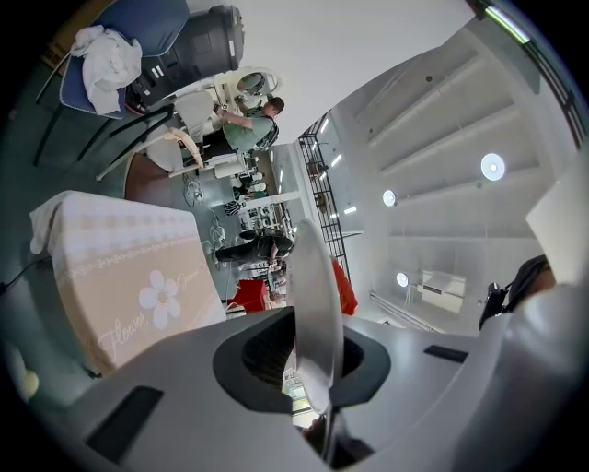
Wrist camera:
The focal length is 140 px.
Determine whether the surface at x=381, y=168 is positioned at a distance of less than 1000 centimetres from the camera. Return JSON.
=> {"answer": true}
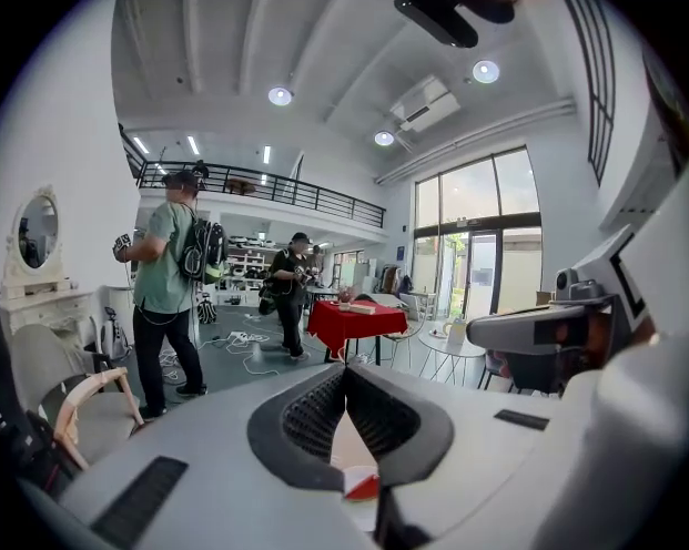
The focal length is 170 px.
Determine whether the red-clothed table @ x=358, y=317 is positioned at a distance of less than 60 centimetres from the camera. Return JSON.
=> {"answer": false}
